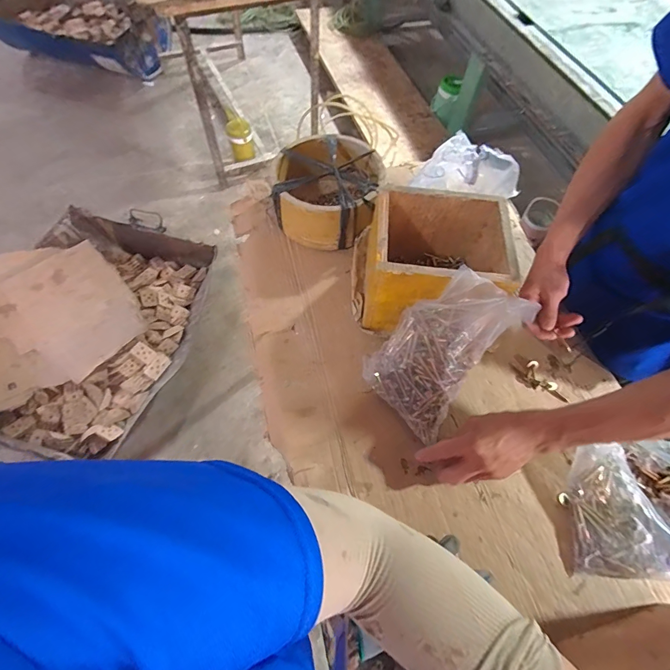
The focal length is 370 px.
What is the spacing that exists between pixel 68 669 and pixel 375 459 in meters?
0.487

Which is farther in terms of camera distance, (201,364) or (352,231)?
(201,364)

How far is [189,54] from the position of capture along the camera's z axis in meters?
1.440

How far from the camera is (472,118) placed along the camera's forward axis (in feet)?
7.448

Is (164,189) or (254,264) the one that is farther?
(164,189)

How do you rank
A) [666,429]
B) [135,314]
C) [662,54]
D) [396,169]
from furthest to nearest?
[135,314], [396,169], [662,54], [666,429]

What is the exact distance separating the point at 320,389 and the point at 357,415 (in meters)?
0.075

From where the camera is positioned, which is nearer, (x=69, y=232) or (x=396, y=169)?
(x=396, y=169)

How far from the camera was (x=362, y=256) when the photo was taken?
0.746 meters

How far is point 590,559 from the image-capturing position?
0.502 metres

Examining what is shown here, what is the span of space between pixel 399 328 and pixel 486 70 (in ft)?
6.607

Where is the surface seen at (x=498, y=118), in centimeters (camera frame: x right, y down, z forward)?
(100.3, -132.6, 226.1)

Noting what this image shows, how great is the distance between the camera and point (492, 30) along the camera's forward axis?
1838 mm

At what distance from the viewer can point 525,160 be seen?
240.0 centimetres

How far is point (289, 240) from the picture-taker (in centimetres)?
77.0

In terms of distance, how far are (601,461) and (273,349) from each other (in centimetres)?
55.4

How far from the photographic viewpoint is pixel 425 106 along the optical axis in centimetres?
239.6

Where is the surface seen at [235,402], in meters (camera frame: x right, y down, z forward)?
(-0.384, 0.261, 1.432)

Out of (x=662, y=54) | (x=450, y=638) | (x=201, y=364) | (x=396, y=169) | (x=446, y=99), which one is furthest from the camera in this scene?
(x=446, y=99)

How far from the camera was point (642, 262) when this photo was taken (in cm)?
55.5

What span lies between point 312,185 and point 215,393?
3.051 ft

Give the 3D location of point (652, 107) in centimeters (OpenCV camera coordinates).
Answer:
(46.8, -33.6, 54.4)

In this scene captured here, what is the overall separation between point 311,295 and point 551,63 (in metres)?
1.735
